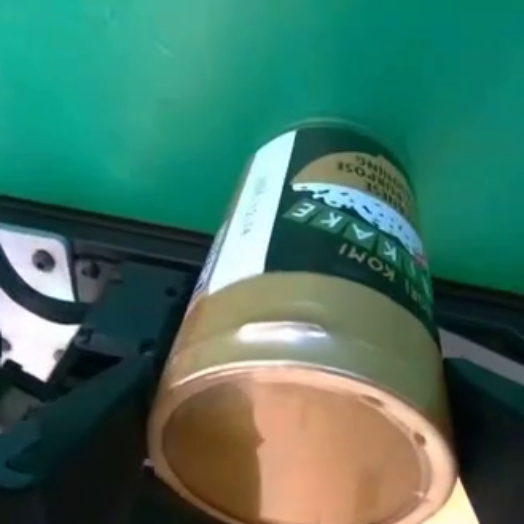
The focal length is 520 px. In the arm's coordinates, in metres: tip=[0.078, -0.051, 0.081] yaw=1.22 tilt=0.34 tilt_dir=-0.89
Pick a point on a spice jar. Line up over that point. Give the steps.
Spice jar: pixel (303, 375)
Going straight down, the gripper lands at: (283, 382)
Error right in the image ≈ 0.004 m
Error up in the image ≈ 0.021 m
Image right, in the arm's axes = (cos(yaw), sin(yaw)) = (cos(1.22), sin(1.22)) = (0.344, 0.939)
Image up, in the arm's axes = (-sin(yaw), cos(yaw)) = (-0.939, 0.344)
Move = error right * image right + error up * image up = 0.004 * (0.344, 0.939) + 0.021 * (-0.939, 0.344) = (-0.018, 0.011) m
Goal = tip + move = (0.078, -0.051) + (-0.018, 0.011) = (0.060, -0.040) m
Distance to move = sqrt((-0.018)^2 + 0.011^2) = 0.021 m
Lined up before the move (within 0.02 m)? 0.021 >= 0.02, so no
